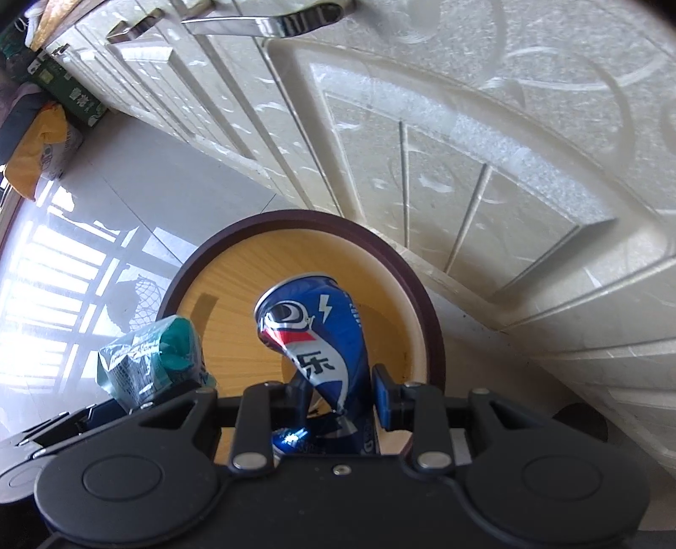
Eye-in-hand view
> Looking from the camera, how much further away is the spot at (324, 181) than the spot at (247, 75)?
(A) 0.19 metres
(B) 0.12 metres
(B) 0.12 metres
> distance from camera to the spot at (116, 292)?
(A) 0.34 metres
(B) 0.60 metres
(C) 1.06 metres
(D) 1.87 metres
(B) 0.60 metres
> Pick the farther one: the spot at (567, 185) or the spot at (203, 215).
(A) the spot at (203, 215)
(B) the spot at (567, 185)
(A) the spot at (203, 215)
